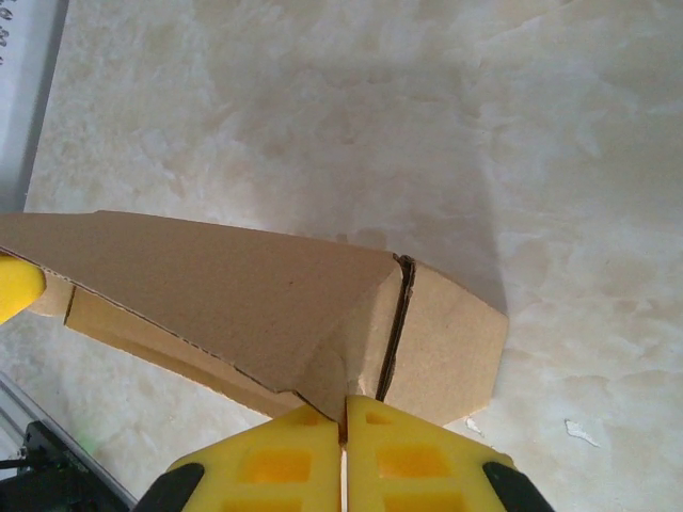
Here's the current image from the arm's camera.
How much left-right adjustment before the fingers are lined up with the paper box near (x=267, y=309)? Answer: 1.8 cm left
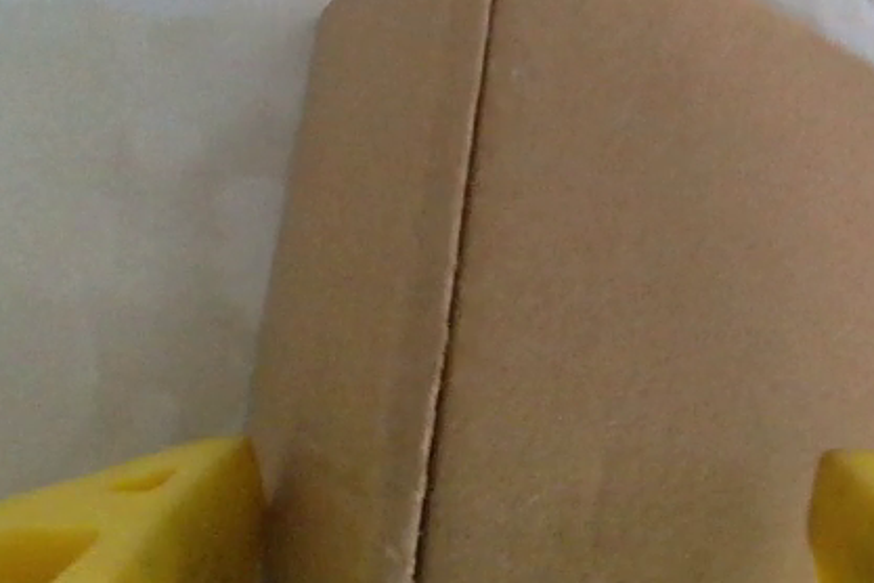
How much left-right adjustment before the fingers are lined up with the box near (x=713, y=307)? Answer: 2.2 cm right
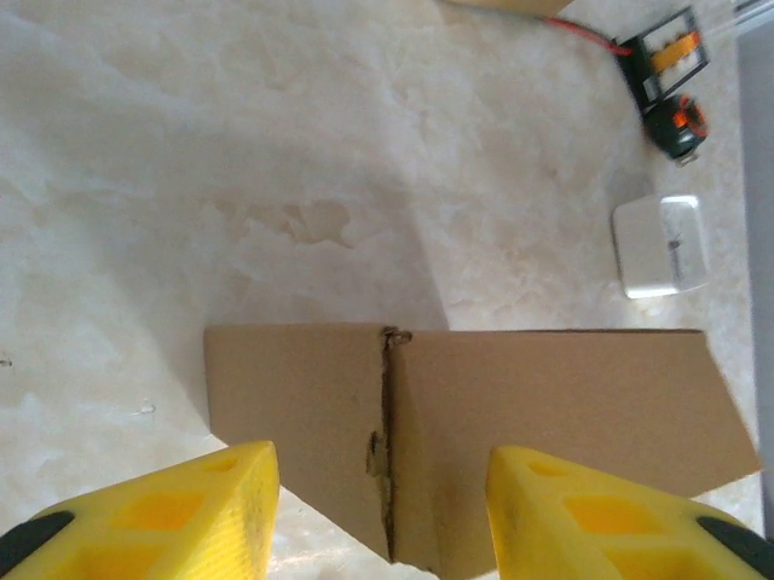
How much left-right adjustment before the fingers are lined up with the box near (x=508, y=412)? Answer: 3.1 cm right
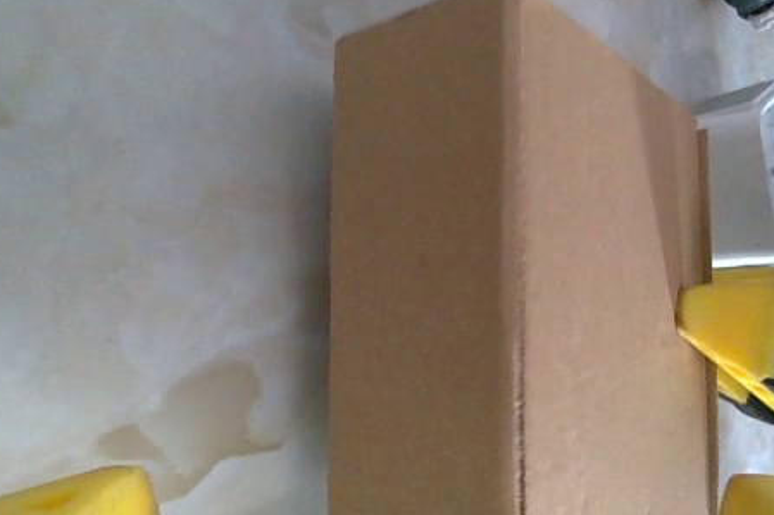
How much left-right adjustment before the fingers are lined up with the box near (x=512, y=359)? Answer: 1.5 cm right
